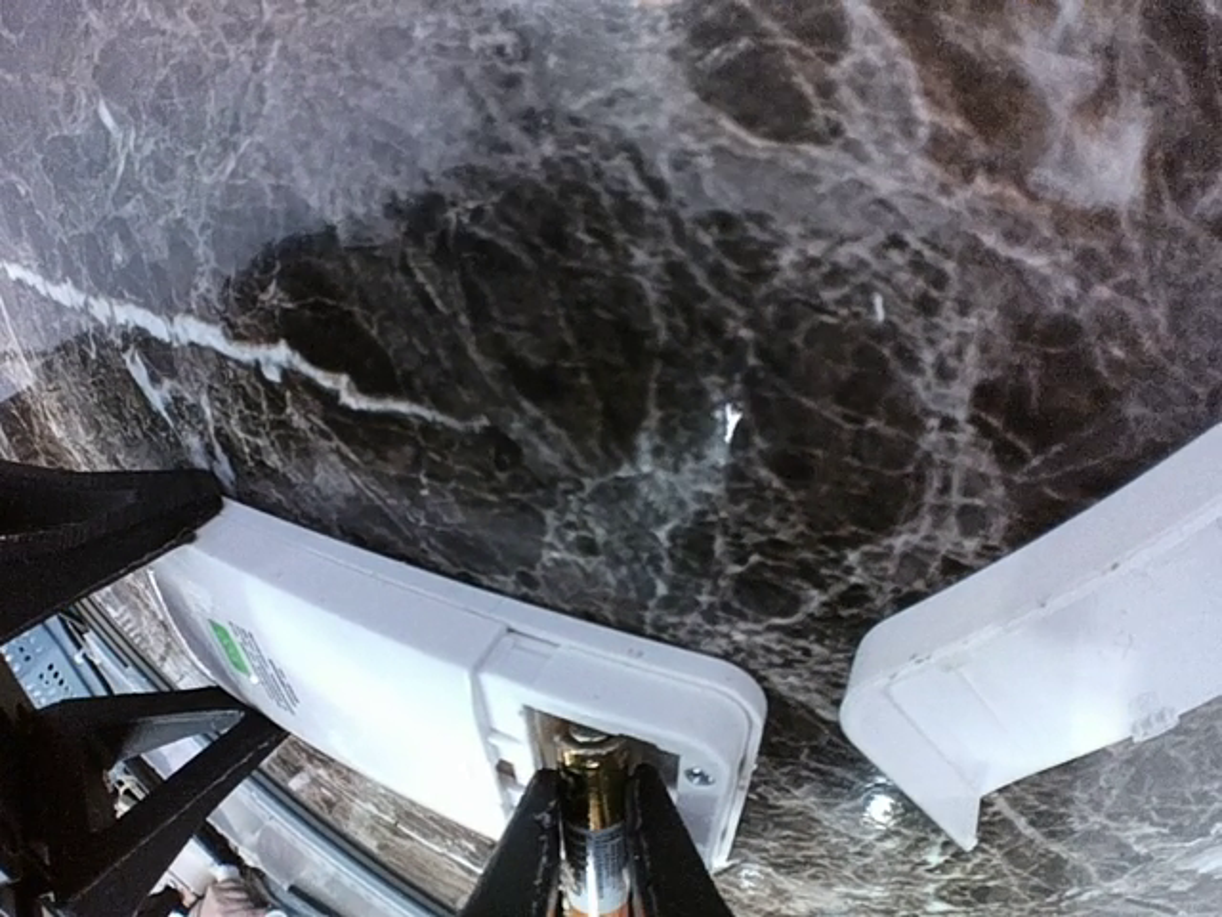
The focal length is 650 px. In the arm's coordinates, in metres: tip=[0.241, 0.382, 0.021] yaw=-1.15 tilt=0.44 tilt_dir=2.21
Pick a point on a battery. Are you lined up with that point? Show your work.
Battery: pixel (596, 887)
Spot straight below the gripper: (595, 792)
Error right in the picture ≈ 0.006 m
Error up in the picture ≈ -0.011 m
Picture right, in the arm's axes = (cos(yaw), sin(yaw)) = (cos(-1.15), sin(-1.15)) = (0.408, -0.913)
Picture up, in the arm's axes = (-sin(yaw), cos(yaw)) = (0.913, 0.408)
Move = error right × picture right + error up × picture up = 0.006 × (0.408, -0.913) + (-0.011) × (0.913, 0.408) = (-0.008, -0.010) m
Target = tip + move = (0.241, 0.382) + (-0.008, -0.010) = (0.233, 0.372) m
Distance to move = √((-0.008)² + (-0.010)²) = 0.013 m
Lined up (within 0.02 m)? 0.013 < 0.02, so yes
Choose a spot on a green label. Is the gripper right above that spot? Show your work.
Green label: pixel (226, 640)
Spot straight below the gripper: (595, 792)
Error right in the picture ≈ -0.078 m
Error up in the picture ≈ 0.003 m
Picture right, in the arm's axes = (cos(yaw), sin(yaw)) = (cos(-1.15), sin(-1.15)) = (0.408, -0.913)
Picture up, in the arm's axes = (-sin(yaw), cos(yaw)) = (0.913, 0.408)
Move = error right × picture right + error up × picture up = -0.078 × (0.408, -0.913) + 0.003 × (0.913, 0.408) = (-0.029, 0.072) m
Target = tip + move = (0.241, 0.382) + (-0.029, 0.072) = (0.212, 0.454) m
Distance to move = √((-0.029)² + 0.072²) = 0.078 m
Lined up (within 0.02 m)? 0.078 ≥ 0.02, so no
